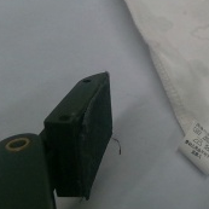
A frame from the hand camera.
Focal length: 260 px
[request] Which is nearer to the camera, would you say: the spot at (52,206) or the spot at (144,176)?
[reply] the spot at (52,206)
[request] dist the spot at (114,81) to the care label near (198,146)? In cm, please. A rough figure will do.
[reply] ~6 cm
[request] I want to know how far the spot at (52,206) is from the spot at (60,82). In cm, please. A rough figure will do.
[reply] ~9 cm
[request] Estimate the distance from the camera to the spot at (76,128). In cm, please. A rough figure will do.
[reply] ~7 cm
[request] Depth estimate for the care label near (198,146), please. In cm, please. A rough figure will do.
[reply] ~13 cm
